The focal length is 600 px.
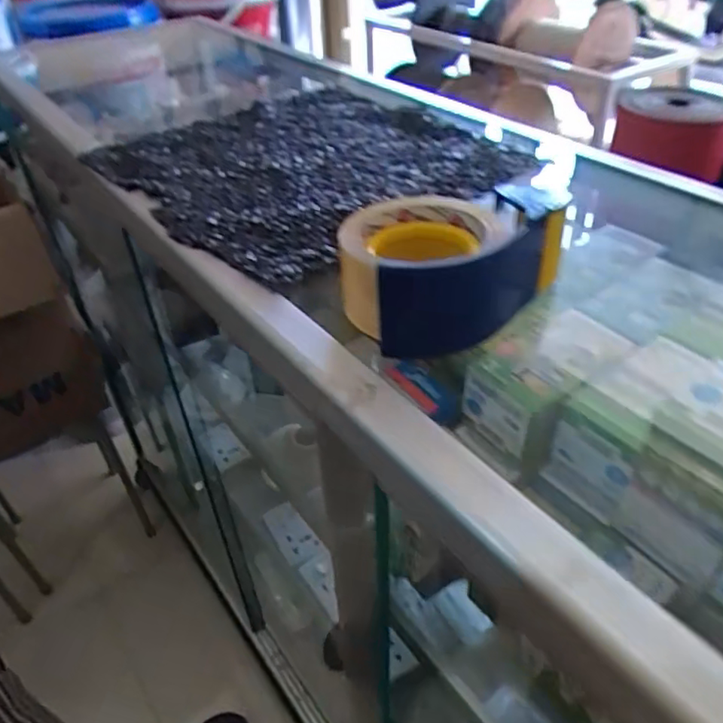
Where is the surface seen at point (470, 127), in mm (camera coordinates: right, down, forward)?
(116, -249, 636)

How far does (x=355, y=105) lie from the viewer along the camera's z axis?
2.333ft

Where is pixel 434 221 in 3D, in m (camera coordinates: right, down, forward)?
(0.048, -0.091, 0.390)

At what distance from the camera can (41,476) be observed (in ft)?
5.79

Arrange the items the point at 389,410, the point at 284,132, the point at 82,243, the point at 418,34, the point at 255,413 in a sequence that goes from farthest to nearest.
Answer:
1. the point at 418,34
2. the point at 82,243
3. the point at 255,413
4. the point at 284,132
5. the point at 389,410

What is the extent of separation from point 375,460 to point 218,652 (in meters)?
1.61

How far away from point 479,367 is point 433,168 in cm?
22.1

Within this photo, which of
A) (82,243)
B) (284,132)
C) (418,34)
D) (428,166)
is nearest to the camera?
(428,166)

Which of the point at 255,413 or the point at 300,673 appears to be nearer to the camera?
the point at 255,413

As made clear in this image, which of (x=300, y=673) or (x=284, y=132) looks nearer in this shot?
(x=284, y=132)

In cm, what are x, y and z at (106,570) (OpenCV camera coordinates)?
(-73.4, 60.2, 172.0)

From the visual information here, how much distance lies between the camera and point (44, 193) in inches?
42.34

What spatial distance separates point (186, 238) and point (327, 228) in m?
0.11

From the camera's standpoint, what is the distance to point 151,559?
5.728ft

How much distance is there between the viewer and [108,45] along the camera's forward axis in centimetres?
142.9

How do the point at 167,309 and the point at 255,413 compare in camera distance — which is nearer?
the point at 167,309

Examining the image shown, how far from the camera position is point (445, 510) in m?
0.27

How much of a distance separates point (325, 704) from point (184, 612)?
0.79m

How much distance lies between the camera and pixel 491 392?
0.43 metres

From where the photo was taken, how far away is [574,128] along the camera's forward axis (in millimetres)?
2048

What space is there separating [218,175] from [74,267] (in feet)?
2.46

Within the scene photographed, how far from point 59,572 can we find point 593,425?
1.74 meters

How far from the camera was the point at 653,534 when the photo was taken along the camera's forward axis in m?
0.38
